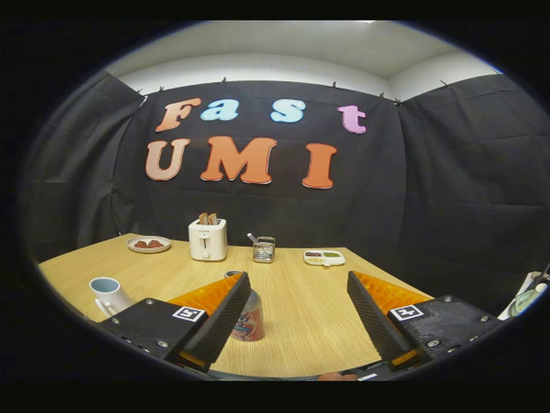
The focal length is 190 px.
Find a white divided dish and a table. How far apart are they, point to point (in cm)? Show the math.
White divided dish: pixel (323, 258), depth ≈ 74.9 cm
Table: pixel (300, 318), depth ≈ 34.9 cm
Gap across the image ≈ 11.3 cm
Depth gap = 74.9 - 34.9 = 40.0 cm
Straight-line distance = √(gap across the image² + depth gap²) = √(11.3² + 40.0²) = 41.6 cm
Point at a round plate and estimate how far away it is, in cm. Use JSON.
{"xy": [148, 244], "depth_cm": 66.9}
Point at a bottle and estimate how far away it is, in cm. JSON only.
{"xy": [249, 322], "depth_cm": 23.9}
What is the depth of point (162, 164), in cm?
91.5
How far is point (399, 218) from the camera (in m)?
0.998
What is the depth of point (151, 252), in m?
0.614
